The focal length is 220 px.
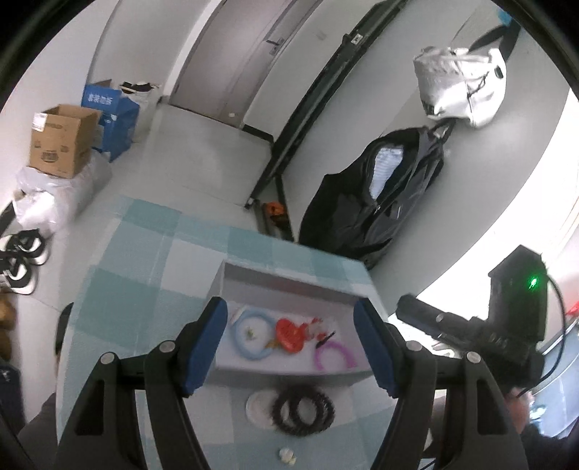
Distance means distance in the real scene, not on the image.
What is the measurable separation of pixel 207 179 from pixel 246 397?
46.82 inches

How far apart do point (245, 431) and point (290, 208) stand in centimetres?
116.1

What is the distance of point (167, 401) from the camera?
45 millimetres

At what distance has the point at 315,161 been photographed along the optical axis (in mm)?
1137

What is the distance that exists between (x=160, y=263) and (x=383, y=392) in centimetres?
32.5

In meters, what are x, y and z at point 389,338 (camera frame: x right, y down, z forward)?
(0.040, 0.036, 0.077)

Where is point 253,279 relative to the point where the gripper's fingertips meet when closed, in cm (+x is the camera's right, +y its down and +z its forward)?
(-3.4, -0.4, 8.2)

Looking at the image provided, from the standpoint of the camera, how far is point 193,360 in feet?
0.22

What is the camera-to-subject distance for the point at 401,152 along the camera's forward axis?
41.4 centimetres

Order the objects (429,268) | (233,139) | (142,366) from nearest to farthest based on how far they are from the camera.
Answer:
(142,366) → (429,268) → (233,139)

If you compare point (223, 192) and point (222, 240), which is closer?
point (222, 240)

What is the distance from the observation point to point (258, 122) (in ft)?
6.80

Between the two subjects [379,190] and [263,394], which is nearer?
[263,394]

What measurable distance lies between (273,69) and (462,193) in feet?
7.01

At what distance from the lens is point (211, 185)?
1128 millimetres

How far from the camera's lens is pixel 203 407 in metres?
0.14

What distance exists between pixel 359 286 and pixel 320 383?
232 millimetres

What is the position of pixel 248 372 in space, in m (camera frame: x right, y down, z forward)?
(-0.028, 0.084, 0.131)

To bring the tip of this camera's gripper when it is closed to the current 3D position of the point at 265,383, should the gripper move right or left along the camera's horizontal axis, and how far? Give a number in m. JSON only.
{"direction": "left", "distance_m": 0.020}

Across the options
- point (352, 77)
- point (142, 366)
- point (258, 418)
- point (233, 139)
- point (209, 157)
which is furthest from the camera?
point (233, 139)

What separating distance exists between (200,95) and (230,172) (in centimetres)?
124.7

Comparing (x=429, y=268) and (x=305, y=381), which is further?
(x=429, y=268)

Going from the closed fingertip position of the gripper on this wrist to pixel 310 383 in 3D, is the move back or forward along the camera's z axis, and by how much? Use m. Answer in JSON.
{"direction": "forward", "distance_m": 0.049}

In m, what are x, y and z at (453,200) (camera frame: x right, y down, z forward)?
(0.372, -0.106, 0.397)

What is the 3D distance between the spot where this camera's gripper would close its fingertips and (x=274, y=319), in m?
0.12

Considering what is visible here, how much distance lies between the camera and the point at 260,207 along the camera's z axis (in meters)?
1.18

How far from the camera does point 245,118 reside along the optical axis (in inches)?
79.36
